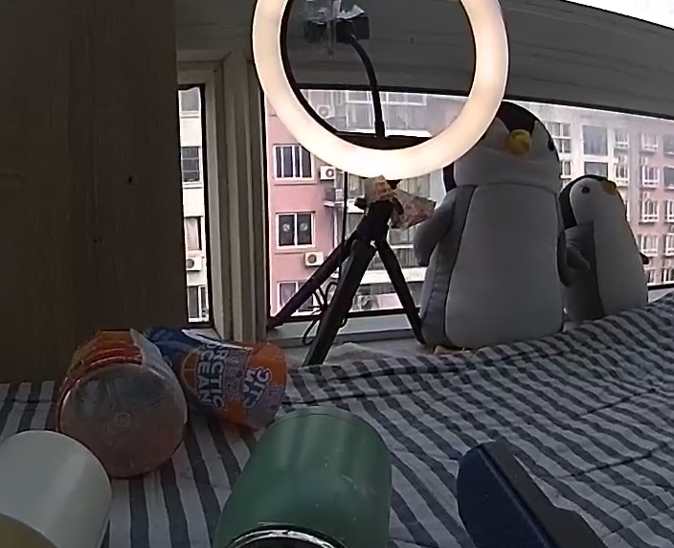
[INFO] camera-to-surface at (214, 14) distance (m): 0.56
[INFO] the surface at (150, 256) to the surface at (214, 14) dist (m): 0.26
[INFO] the surface at (538, 376) depth estimate (m): 0.53
[INFO] distance from camera to the surface at (342, 447) (m): 0.26
